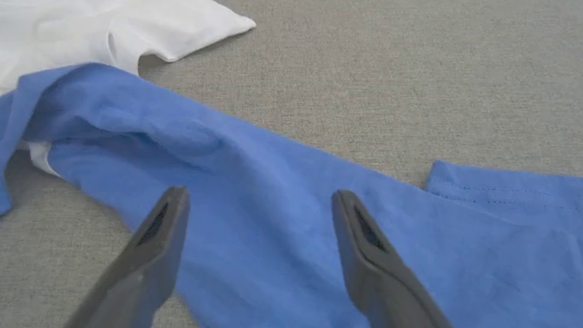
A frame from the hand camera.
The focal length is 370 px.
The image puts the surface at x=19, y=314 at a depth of 5.9 inches.
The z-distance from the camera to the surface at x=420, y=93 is 9.8 inches.
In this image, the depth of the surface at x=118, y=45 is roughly 8.8 inches.
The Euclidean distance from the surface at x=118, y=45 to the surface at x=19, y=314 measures 6.4 inches.
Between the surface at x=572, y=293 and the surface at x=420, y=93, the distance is 5.2 inches.
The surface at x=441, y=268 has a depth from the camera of 6.8 inches.
